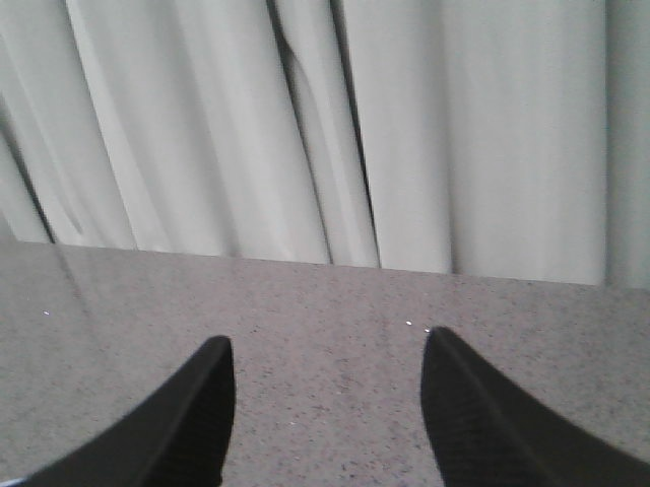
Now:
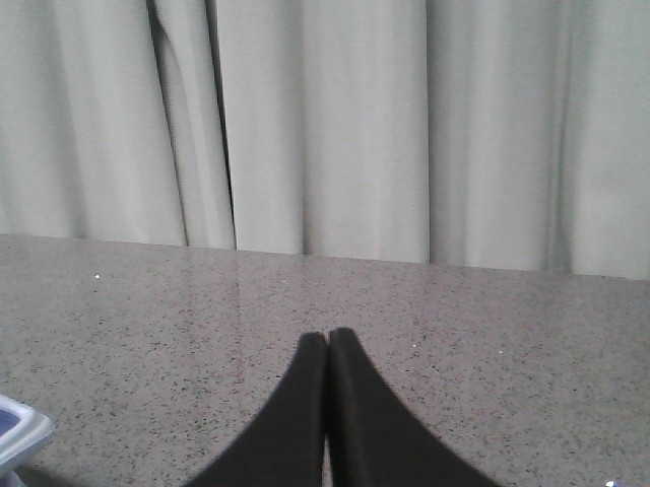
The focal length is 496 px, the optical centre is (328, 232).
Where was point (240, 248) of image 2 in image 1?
[384, 265]
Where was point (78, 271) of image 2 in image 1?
[237, 300]
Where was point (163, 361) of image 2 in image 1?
[332, 433]
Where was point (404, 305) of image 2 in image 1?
[585, 356]
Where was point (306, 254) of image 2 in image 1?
[456, 273]
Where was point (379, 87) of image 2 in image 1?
[541, 90]
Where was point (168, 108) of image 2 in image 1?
[301, 128]
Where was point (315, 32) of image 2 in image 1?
[458, 32]
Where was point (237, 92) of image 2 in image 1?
[372, 110]
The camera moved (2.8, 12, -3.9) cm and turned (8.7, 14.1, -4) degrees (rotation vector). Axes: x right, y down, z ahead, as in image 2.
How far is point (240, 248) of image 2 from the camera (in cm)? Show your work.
Match in image 1: (384, 265)
Lens distortion: small
Without the rotation = (384, 265) rotated by (-8.7, -14.1, 4) degrees = (256, 342)
Disparity in y = 342 - 248 = 94 px
Pixels from centre = 342 - 232 = 110 px
Depth = (focal length · move down - pixels from centre · move ahead) / disparity = (496 · 12 - 110 · (-3.9)) / 94 = (5952 - (-429)) / 94 = 6381 / 94 = 67.9 cm
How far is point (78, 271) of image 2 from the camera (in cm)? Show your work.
Match in image 1: (237, 300)
Lens distortion: small
Without the rotation = (237, 300) rotated by (-8.7, -14.1, 4) degrees = (88, 377)
Disparity in y = 377 - 271 = 106 px
Pixels from centre = 377 - 232 = 145 px
Depth = (focal length · move down - pixels from centre · move ahead) / disparity = (496 · 12 - 145 · (-3.9)) / 106 = (5952 - (-565.5)) / 106 = 6517.5 / 106 = 61.5 cm
